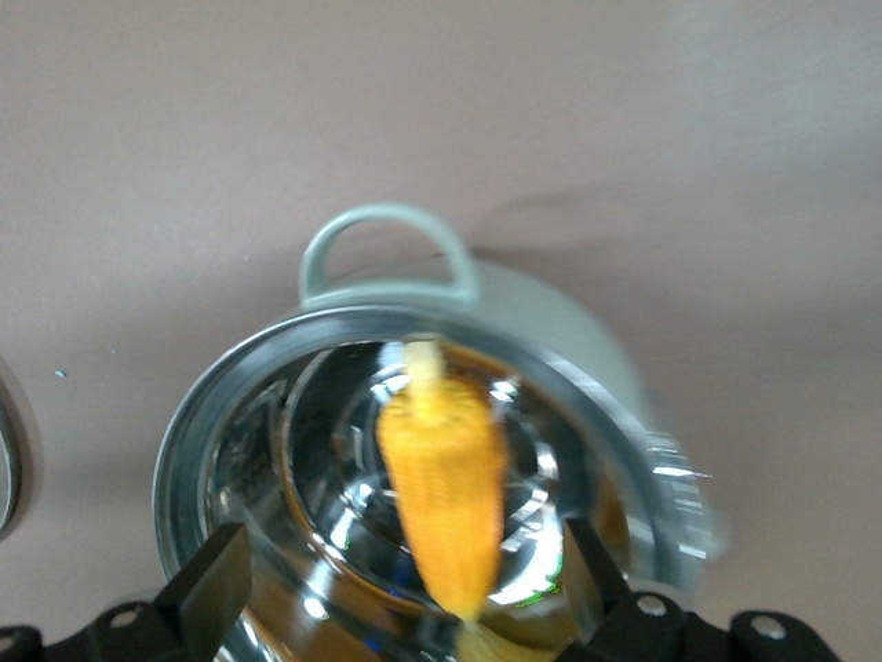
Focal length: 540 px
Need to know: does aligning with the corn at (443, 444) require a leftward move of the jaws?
no
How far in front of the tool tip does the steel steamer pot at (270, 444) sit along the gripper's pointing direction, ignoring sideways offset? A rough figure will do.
14 cm
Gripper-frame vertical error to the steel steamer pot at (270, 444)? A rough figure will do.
down: 2 cm
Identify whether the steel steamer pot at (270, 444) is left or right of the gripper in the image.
left
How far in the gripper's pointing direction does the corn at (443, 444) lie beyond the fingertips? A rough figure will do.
9 cm
